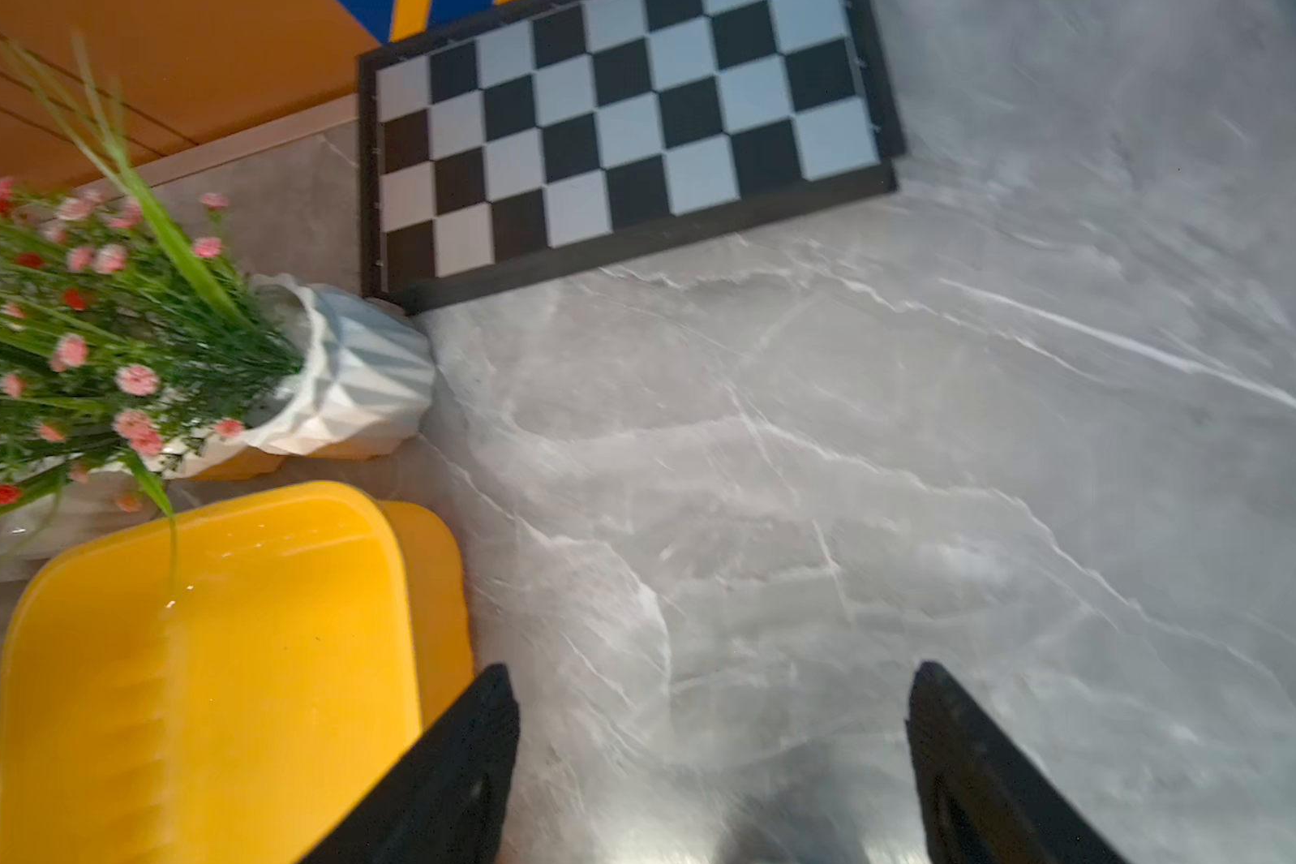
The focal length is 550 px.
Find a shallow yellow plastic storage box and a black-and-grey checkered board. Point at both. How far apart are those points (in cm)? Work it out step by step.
Shallow yellow plastic storage box: at (200, 726), depth ≈ 33.9 cm
Black-and-grey checkered board: at (671, 97), depth ≈ 30.5 cm
Offset across the image ≈ 45.6 cm
Depth offset = 33.9 - 30.5 = 3.4 cm
Total distance = sqrt(offset across the image^2 + depth offset^2) = sqrt(45.6^2 + 3.4^2) = 45.7 cm
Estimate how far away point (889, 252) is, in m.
0.304
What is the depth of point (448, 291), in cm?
33.6
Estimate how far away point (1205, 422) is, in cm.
26.0
